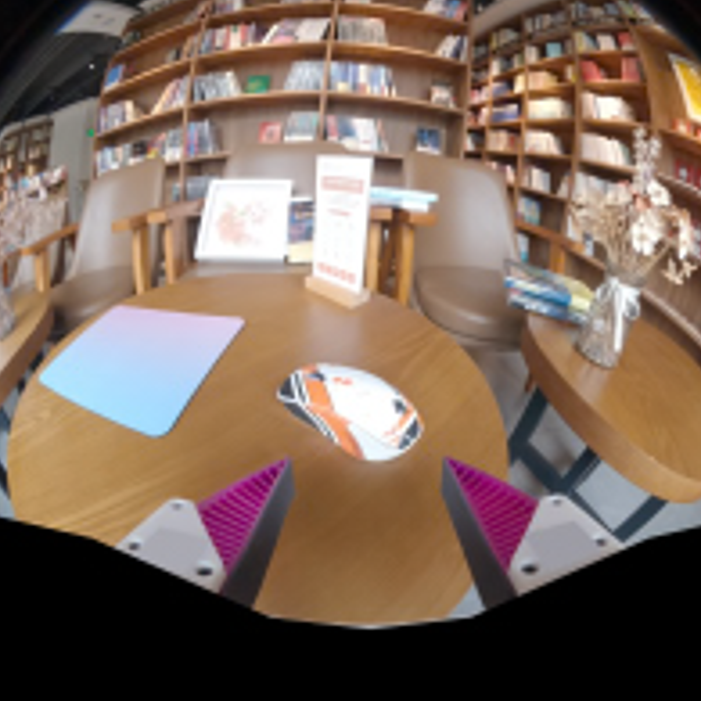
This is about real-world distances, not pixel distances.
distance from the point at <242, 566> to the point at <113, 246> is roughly 1274 mm
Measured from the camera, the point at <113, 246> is 880 mm away.
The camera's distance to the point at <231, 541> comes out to 84 mm.
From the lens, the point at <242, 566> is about 75 mm away.
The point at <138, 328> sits 363 mm from the camera.
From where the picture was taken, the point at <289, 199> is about 906 mm away.
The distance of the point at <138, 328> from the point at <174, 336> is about 74 mm.
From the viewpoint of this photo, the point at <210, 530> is 86 mm away.
